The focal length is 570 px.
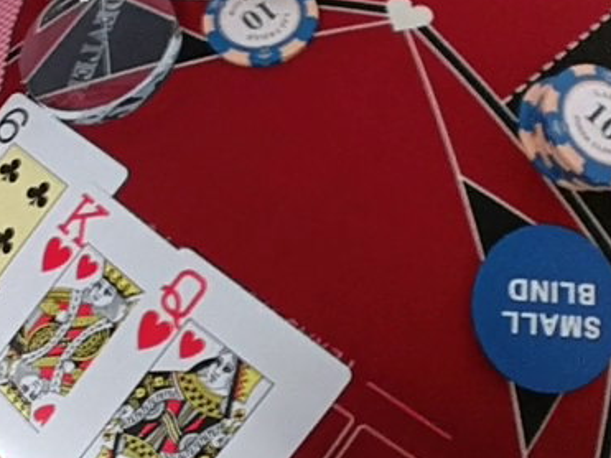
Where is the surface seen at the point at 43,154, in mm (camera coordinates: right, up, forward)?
(-90, 27, 181)

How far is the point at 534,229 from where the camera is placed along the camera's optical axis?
0.16 meters

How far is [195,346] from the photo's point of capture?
159 mm

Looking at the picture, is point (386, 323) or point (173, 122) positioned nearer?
point (386, 323)

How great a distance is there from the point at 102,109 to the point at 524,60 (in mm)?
143

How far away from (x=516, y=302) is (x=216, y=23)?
0.13 metres

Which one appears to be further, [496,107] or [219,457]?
[496,107]

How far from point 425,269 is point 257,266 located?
49 mm

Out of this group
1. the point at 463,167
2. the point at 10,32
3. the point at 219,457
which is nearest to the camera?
the point at 219,457

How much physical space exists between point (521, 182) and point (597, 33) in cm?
7.1

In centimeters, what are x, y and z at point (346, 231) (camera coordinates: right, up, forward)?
(1.2, -0.1, 16.7)

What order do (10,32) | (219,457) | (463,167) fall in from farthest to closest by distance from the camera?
(10,32), (463,167), (219,457)

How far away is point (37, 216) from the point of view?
17.4 centimetres

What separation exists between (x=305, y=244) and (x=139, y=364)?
60 millimetres

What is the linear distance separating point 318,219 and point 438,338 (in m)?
0.05

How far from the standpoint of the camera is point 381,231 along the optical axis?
0.17m

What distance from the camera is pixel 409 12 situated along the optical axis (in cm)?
18.9

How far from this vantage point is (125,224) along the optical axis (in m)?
0.17

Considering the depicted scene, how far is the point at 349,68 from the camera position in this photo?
183mm

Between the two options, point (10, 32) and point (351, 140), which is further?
point (10, 32)

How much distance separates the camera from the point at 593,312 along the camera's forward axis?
152mm

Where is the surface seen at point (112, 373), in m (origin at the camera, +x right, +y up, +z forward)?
(-0.056, -0.043, 0.157)

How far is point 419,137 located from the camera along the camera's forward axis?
6.88 inches
